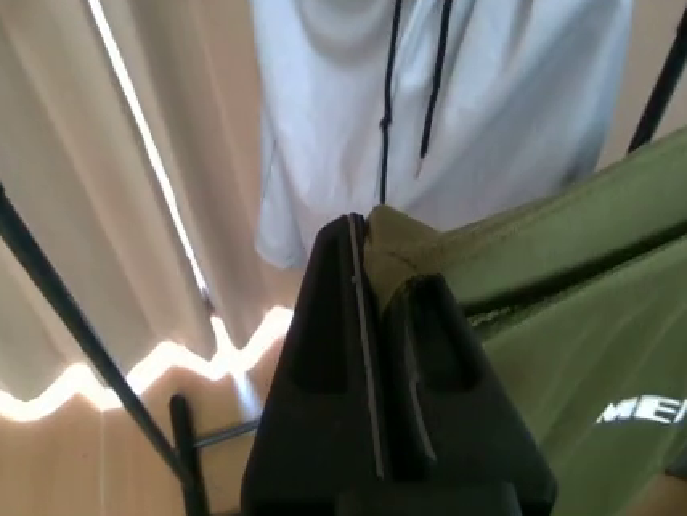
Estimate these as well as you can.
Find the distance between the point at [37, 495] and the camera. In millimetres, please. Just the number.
937
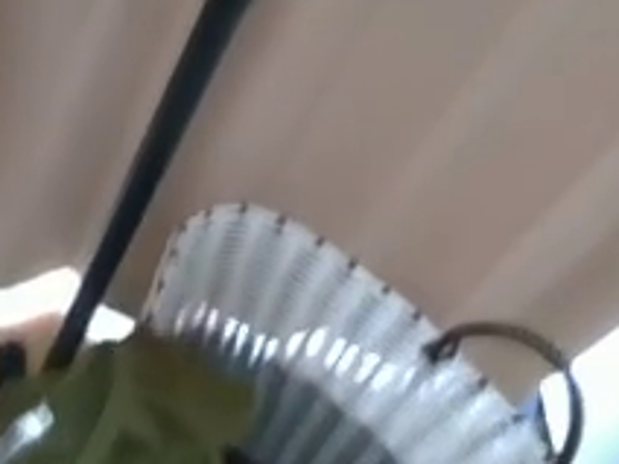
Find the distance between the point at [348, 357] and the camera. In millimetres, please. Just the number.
796
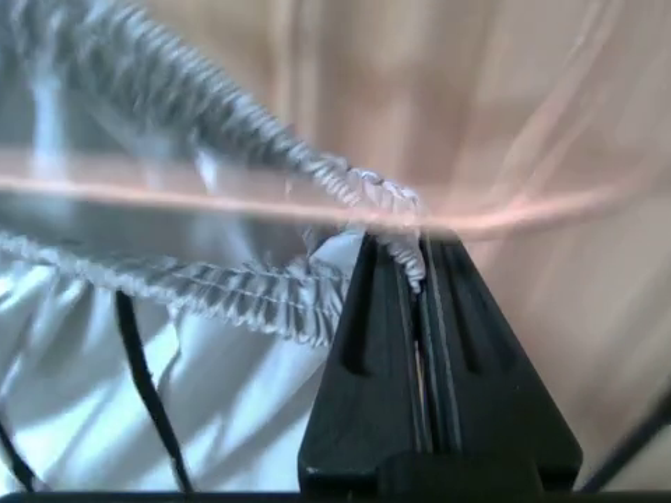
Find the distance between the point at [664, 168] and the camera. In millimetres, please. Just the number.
520
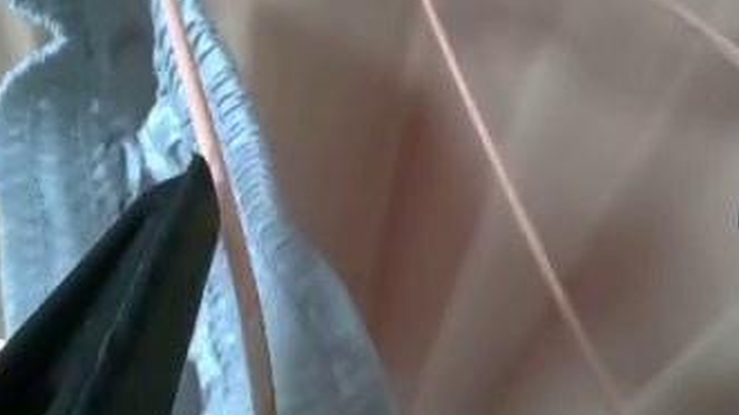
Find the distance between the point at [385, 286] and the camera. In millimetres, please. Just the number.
780
